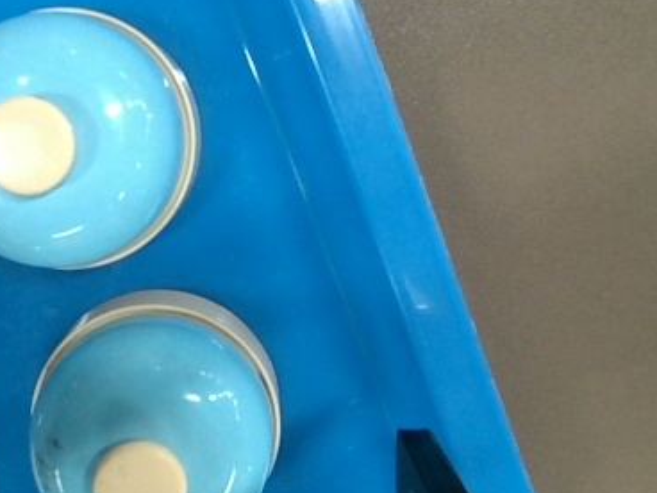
### Where should a robot be, right or left of the light blue dome-shaped bell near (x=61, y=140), to pull it away from the side edge of the picture it's nearest?
Right.

### Should the camera swing right or left to bring the light blue dome-shaped bell toward the centre of the view?
Left.

